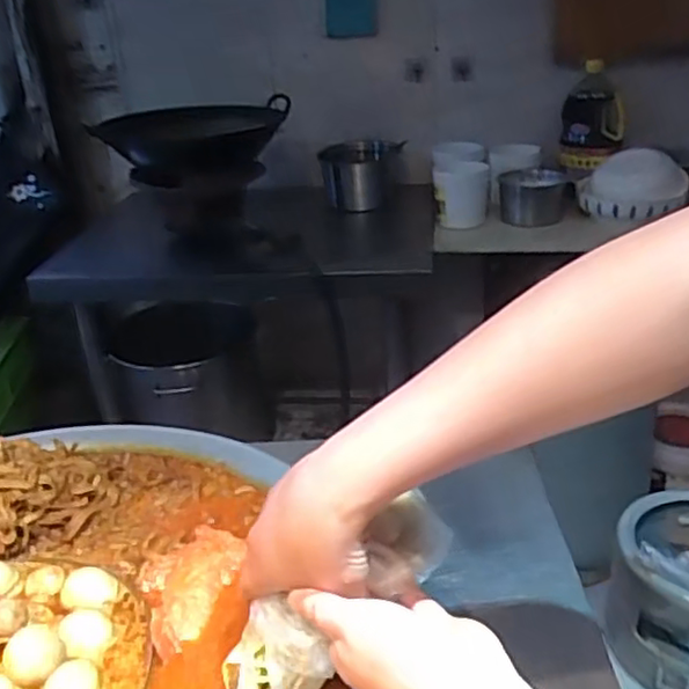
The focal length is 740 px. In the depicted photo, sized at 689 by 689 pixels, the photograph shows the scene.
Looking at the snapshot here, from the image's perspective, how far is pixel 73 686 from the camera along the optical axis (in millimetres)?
504

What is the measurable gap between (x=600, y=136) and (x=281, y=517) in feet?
5.080

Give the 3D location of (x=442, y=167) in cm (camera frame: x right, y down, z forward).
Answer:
(22.0, -39.6, 164.6)

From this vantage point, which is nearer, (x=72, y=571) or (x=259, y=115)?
(x=72, y=571)

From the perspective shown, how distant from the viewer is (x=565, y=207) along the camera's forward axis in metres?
1.679

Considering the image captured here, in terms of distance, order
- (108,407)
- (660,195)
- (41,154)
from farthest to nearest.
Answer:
(41,154) > (108,407) > (660,195)

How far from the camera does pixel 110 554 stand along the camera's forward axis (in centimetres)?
62.4

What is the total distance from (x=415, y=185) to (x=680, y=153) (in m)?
0.612

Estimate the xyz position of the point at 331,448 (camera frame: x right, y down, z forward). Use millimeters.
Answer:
(-7, 54, 384)

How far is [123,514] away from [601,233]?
1.221m

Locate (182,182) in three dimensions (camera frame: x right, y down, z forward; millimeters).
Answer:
(-342, -343, 1551)

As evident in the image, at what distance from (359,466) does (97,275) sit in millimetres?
1254

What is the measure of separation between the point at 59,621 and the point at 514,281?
1.232 m

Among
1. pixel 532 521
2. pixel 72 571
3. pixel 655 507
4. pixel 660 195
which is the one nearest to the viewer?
pixel 72 571

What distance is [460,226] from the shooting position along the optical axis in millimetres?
1617

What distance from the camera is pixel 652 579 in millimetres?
759

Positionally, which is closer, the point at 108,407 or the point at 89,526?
the point at 89,526

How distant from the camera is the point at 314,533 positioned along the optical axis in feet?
1.249

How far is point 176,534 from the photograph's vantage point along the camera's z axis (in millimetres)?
643

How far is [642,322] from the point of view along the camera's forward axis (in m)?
0.328

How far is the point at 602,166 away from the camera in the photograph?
1679 mm

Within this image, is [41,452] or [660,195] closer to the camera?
[41,452]

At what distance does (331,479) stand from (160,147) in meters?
1.285
